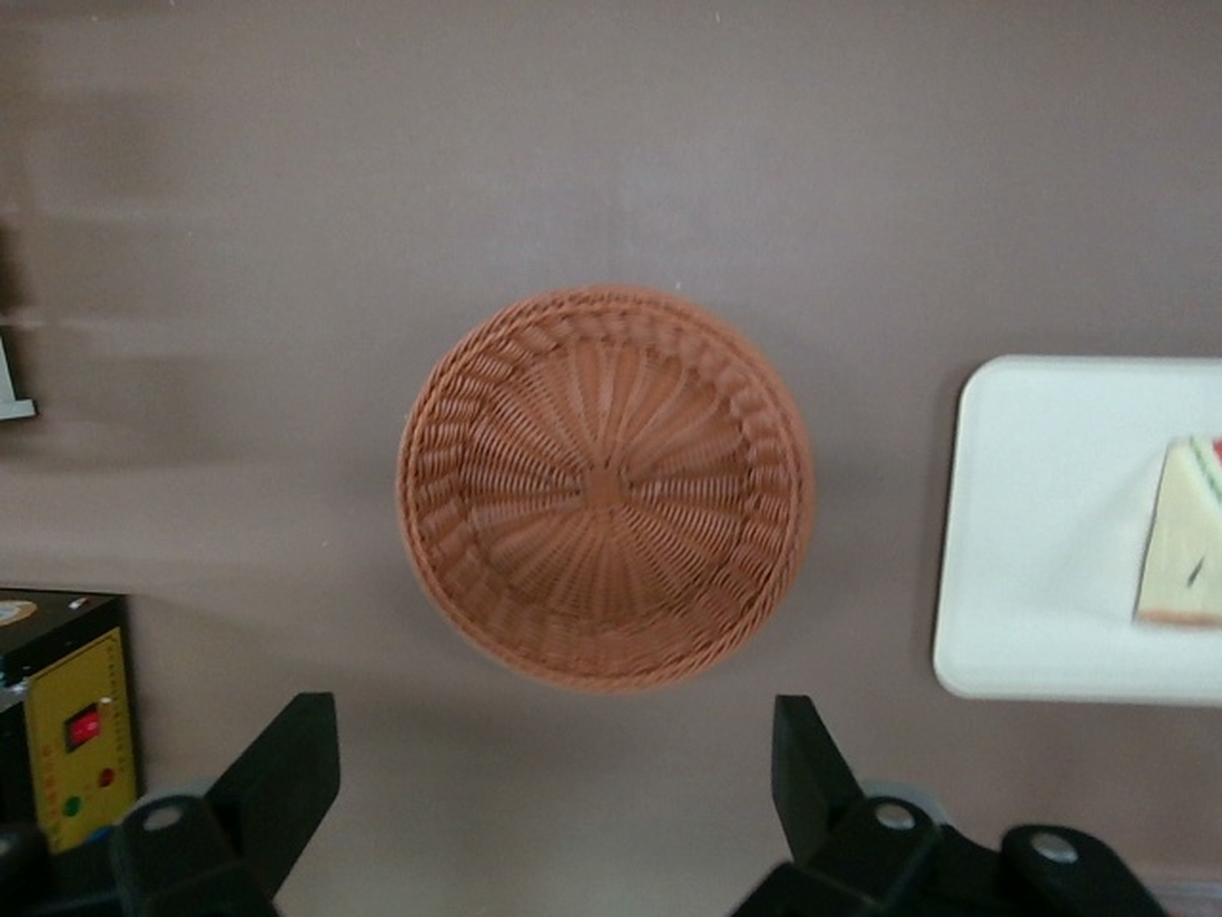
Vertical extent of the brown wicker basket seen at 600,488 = 5.8 cm
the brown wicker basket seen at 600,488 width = 28.9 cm
